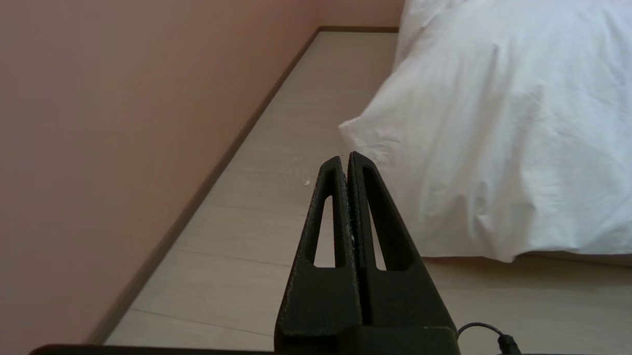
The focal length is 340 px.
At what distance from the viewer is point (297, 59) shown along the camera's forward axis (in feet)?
7.274

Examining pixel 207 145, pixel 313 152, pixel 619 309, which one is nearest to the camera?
pixel 619 309

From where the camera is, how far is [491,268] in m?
0.876

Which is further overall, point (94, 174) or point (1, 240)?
point (94, 174)

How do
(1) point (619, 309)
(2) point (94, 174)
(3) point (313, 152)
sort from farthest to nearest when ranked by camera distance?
(3) point (313, 152), (1) point (619, 309), (2) point (94, 174)

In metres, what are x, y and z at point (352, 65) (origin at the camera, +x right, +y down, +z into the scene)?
(0.232, -0.707, 2.123)

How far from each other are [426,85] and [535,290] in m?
0.584

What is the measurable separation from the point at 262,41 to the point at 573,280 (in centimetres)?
147.0

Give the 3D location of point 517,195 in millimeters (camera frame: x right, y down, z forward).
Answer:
(361, 33, 599)

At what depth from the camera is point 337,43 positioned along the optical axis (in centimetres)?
248.3

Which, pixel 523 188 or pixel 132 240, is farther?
pixel 132 240

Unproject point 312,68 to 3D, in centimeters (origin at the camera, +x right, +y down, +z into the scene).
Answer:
(-2.1, -68.2, 210.9)

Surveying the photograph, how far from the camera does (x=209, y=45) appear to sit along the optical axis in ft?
3.670

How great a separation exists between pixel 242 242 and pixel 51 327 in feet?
1.542

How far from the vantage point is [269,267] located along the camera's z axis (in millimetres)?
920

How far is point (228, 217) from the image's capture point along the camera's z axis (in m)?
1.084

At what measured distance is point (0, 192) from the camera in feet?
1.757

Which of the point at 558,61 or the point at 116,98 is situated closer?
the point at 558,61

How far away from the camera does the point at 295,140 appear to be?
1.439 m

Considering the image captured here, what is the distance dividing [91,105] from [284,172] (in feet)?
2.235

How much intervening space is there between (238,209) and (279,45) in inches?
42.55

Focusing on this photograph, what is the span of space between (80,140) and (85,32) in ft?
0.698

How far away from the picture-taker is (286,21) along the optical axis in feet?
6.242
